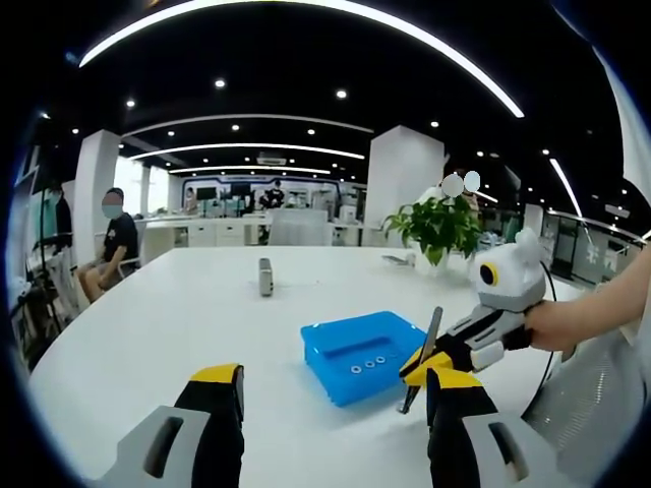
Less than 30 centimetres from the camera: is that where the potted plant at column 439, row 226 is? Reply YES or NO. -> NO
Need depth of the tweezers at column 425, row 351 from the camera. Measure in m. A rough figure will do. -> About 0.18 metres
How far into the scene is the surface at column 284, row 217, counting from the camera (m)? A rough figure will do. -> About 1.66 metres
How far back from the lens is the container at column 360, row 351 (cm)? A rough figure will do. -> About 32 centimetres
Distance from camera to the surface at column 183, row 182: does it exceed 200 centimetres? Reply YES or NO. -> YES
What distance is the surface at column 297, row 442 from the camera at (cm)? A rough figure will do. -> About 16 centimetres
